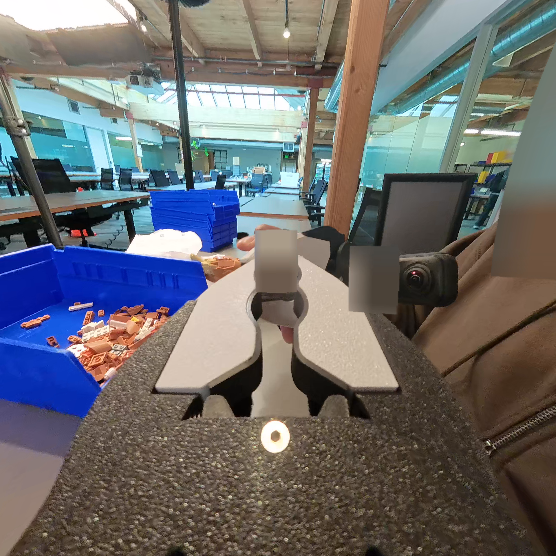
[request] Could you estimate how far the surface at [76, 313] is from the camera (cm)?
[reply] 39.3
[request] Could you estimate how far the surface at [25, 491] is from the camera (cm)?
[reply] 18.1
[request] Could you estimate how far the surface at [52, 401] is from the camera (cm)?
[reply] 22.8
